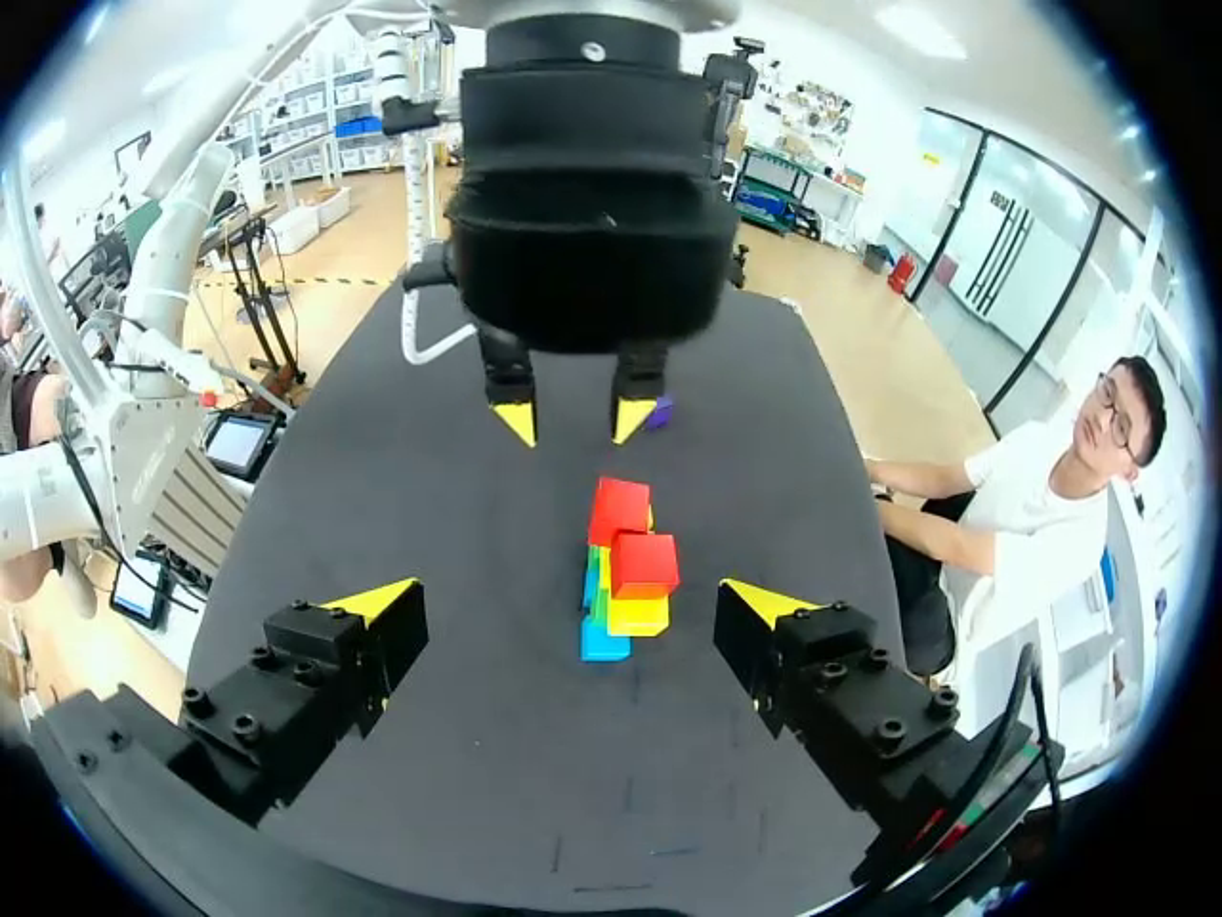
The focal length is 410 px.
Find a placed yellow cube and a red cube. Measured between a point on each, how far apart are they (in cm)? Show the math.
Placed yellow cube: at (631, 616), depth ≈ 21.5 cm
Red cube: at (642, 558), depth ≈ 20.3 cm
Gap across the image ≈ 3.8 cm
Depth gap = 21.5 − 20.3 = 1.2 cm
Straight-line distance = √(gap across the image² + depth gap²) = √(3.8² + 1.2²) = 4.0 cm
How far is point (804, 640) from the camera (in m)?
0.063
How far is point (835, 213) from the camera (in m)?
3.166
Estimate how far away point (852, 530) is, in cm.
36.1
